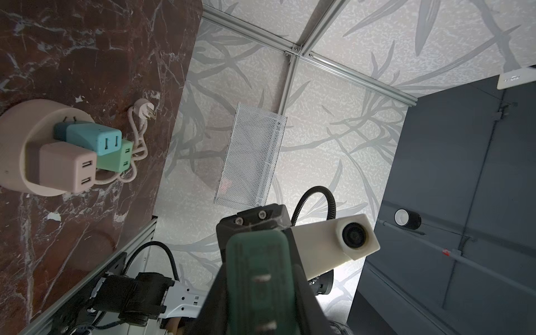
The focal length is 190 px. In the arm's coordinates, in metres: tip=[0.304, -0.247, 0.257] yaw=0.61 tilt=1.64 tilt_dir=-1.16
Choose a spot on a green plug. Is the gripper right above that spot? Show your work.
Green plug: at (261, 289)
Where the gripper would land: left of the picture
Error right in the picture ≈ 0.016 m
Error up in the picture ≈ 0.012 m
Picture right, in the arm's axes = (cos(yaw), sin(yaw)) = (cos(0.61), sin(0.61)) = (0.820, 0.573)
Picture up, in the arm's axes = (-sin(yaw), cos(yaw)) = (-0.573, 0.820)
Move = error right · picture right + error up · picture up = 0.016 · (0.820, 0.573) + 0.012 · (-0.573, 0.820) = (0.006, 0.019) m
Goal = tip + move = (0.304, -0.247) + (0.006, 0.019) = (0.310, -0.228) m
Distance to move = √(0.006² + 0.019²) = 0.01992 m
Lined up (within 0.02 m)? 0.01992 < 0.02, so yes
